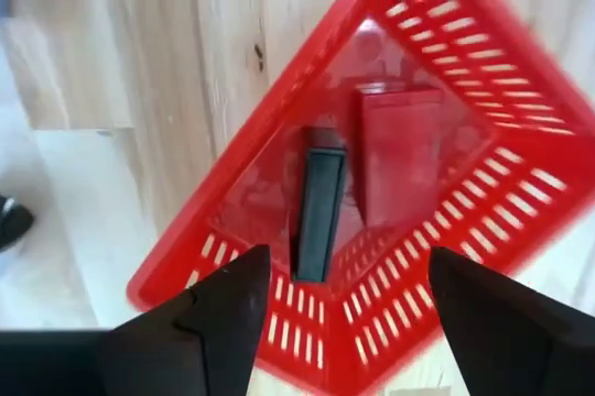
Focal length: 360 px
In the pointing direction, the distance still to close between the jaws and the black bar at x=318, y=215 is 3.5cm.
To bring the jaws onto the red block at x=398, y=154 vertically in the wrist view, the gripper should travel 2.0cm up.
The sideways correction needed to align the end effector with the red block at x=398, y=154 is 2.5cm right.
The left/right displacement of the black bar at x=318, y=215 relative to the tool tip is 1.0cm left.
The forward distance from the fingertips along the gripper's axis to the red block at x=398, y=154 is 5.7cm.
